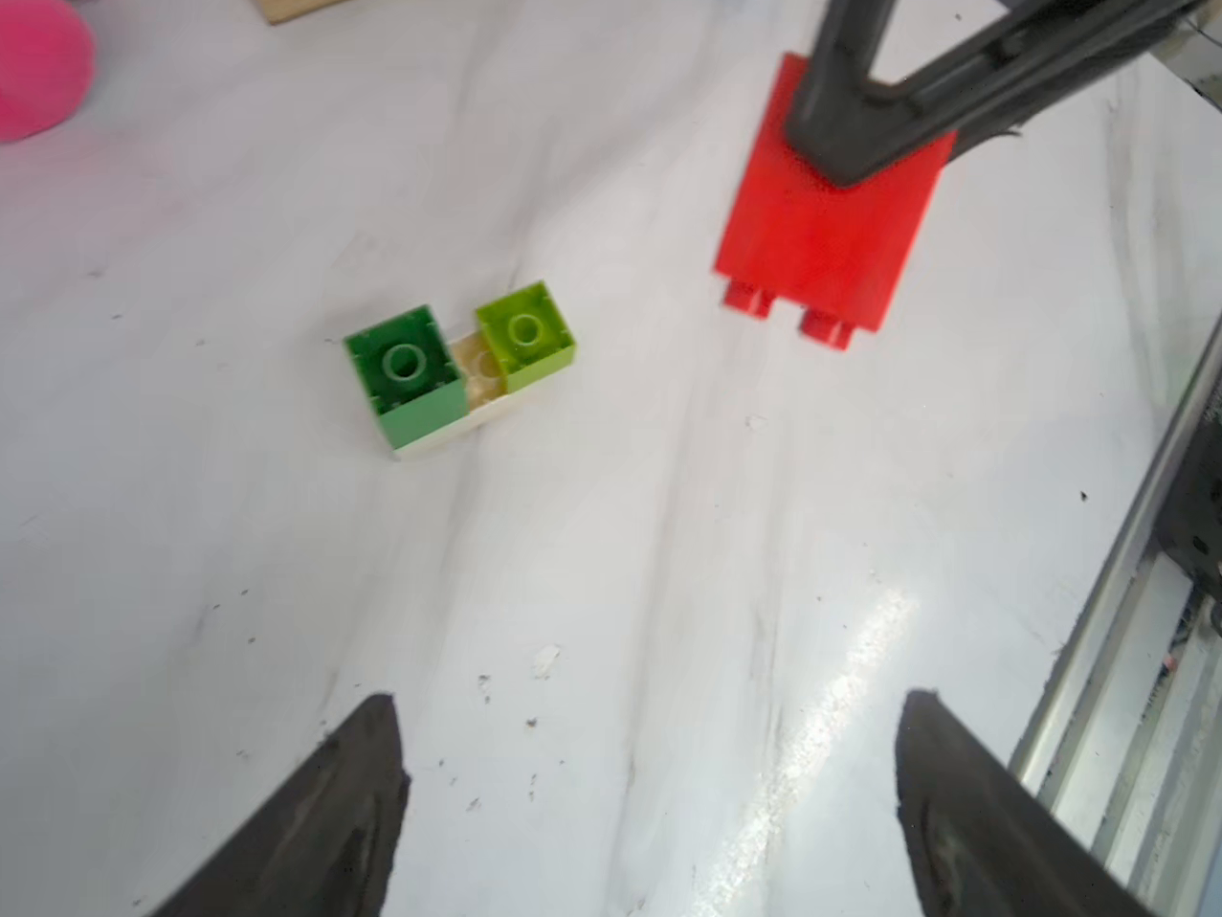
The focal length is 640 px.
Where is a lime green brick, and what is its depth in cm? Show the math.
Location: (523, 327)
Opposite edges: (492, 351), (563, 320)
Apparent span = sqrt((563 - 492)^2 + (351 - 320)^2) = 77 px
Real span: about 3.0 cm
Depth = focal length * real span / apparent span = 640 * 3.0 / 77 = 24.9 cm
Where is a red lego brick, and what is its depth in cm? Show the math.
Location: (817, 240)
Opposite edges: (746, 173), (913, 240)
Apparent span = sqrt((913 - 746)^2 + (240 - 173)^2) = 180 px
Real span: about 2.9 cm
Depth = focal length * real span / apparent span = 640 * 2.9 / 180 = 10.3 cm
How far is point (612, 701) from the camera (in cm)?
25.6
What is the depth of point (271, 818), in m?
0.07
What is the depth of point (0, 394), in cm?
24.7
